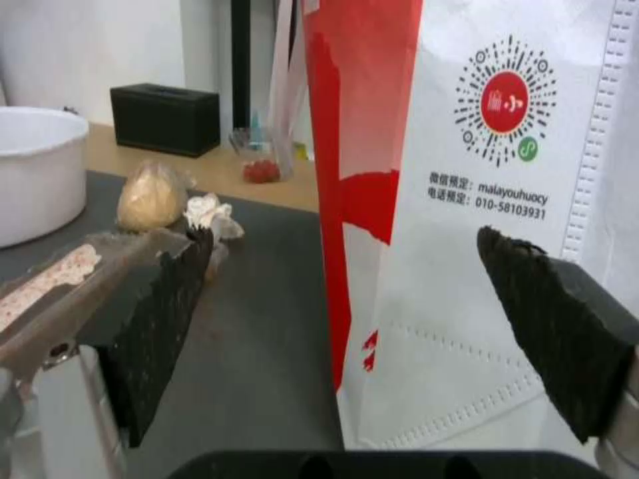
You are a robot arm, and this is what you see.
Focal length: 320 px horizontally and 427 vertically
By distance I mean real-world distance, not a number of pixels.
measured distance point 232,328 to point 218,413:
8.2 cm
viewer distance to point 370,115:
17.9 cm
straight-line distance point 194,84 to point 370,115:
81.0 cm
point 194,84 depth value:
85.5 cm
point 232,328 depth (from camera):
33.4 cm
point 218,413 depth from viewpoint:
26.2 cm
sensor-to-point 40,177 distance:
39.2 cm
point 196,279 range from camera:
11.6 cm
